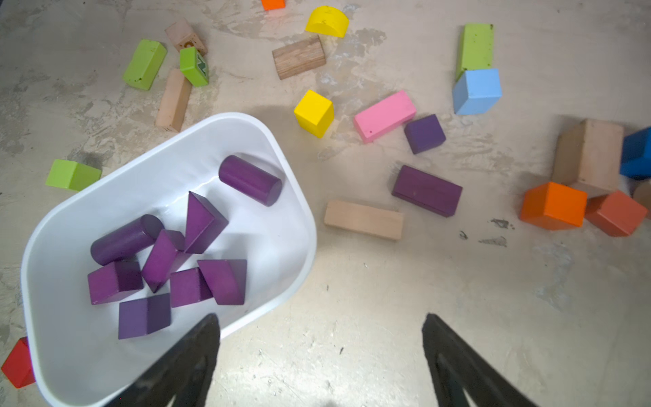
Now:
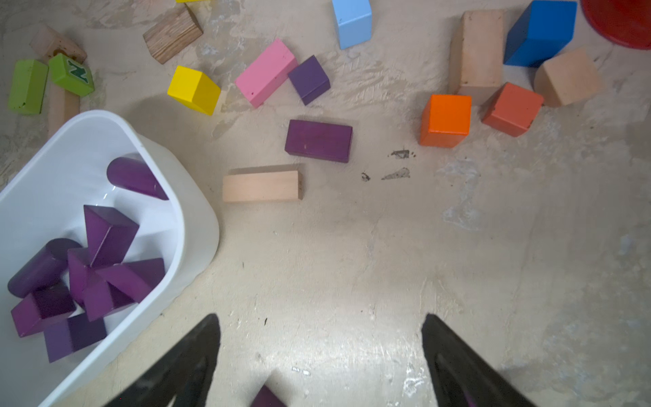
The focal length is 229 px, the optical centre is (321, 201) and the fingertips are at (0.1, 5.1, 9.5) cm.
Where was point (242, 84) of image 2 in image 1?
[362, 120]
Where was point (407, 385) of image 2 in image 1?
out of view
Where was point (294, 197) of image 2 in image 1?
[396, 237]
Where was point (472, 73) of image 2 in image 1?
[590, 173]
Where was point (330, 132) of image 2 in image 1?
[441, 186]
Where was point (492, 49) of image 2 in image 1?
[611, 158]
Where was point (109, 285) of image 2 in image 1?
[200, 276]
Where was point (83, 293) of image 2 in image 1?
[168, 277]
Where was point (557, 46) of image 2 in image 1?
out of view
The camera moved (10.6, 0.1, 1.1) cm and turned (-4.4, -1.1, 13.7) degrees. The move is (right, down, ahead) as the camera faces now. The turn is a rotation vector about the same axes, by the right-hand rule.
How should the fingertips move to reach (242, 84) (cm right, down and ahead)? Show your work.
Same point in image 1: (362, 120)
Lens distortion: small
Corrected for the turn = (362, 120) rotated by (4.4, 1.1, -13.7) degrees = (345, 91)
Disparity in x = 345 − 242 = 103 px
Pixels from centre = 345 − 321 = 24 px
Depth = (focal length × move right − pixels from centre × move ahead) ÷ disparity = (229 × 10.6 − 24 × 1.1) ÷ 103 = (2427.4 − 26.4) ÷ 103 = 2401 ÷ 103 = 23.3 cm
Right of the camera ≈ -8.0 cm
Down from the camera ≈ -11.2 cm
From the fingertips = (right, down, depth) − fingertips = (-8.0, -11.2, 23.3) − (0.1, 5.1, 9.5) = (-8.1, -16.3, 13.8) cm
Is that point where the fingertips would close? no
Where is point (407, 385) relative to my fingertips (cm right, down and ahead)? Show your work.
Same point in image 1: out of view, so can't triangulate
Depth by eye ≈ 19.0 cm
Right of the camera ≈ 7.1 cm
Down from the camera ≈ 14.2 cm
From the fingertips = (right, down, depth) − fingertips = (7.1, 14.2, 19.0) − (0.1, 5.1, 9.5) = (7.0, 9.1, 9.5) cm
Is that point where the fingertips would close? no
